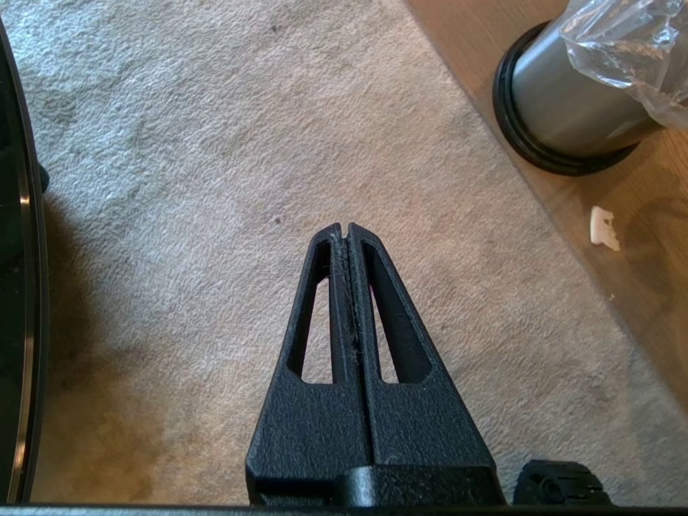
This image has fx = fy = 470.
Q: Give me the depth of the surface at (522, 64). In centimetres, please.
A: Approximately 67.1 centimetres.
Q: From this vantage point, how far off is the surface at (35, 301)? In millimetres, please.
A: Approximately 208 millimetres.
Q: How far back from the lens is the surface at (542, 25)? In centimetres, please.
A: Looks like 72.2 centimetres.
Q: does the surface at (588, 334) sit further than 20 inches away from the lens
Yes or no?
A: Yes.
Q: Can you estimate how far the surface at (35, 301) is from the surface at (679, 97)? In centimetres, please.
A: About 49.1 centimetres.
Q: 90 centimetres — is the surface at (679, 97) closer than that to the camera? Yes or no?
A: Yes.
